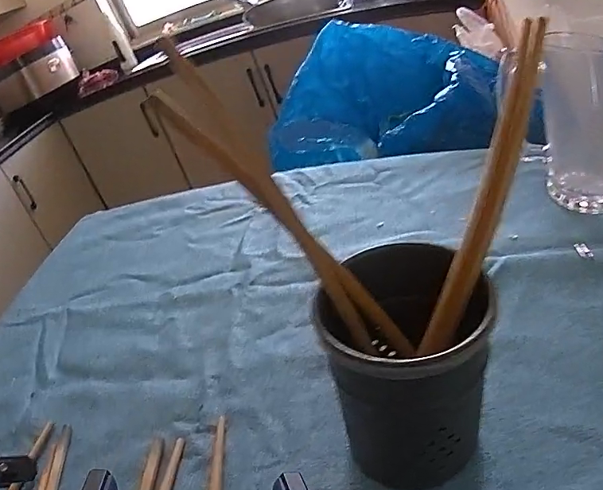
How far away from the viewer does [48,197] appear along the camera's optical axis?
1.438 meters

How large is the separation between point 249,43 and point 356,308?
1328mm

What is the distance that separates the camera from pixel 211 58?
141.1 centimetres

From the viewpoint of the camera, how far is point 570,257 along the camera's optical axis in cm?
35.2

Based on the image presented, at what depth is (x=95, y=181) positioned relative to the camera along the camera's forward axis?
1688 millimetres

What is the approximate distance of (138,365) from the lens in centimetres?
35.7

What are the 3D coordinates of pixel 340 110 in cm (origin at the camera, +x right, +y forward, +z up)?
(7.0, 77.9, 21.9)

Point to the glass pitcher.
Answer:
[583, 126]

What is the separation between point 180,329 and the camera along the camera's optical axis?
38.3cm

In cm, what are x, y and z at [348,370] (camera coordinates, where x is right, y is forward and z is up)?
(2.0, 19.2, -4.9)

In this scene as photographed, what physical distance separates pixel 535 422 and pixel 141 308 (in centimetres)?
33.4

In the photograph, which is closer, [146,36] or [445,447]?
[445,447]

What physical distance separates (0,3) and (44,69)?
61.3cm

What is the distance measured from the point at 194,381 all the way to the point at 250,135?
4.268ft

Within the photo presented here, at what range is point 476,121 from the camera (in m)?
0.593

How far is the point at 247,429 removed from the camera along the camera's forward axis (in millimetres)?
284

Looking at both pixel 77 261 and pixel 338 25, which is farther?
pixel 338 25

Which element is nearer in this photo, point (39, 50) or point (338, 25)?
point (338, 25)
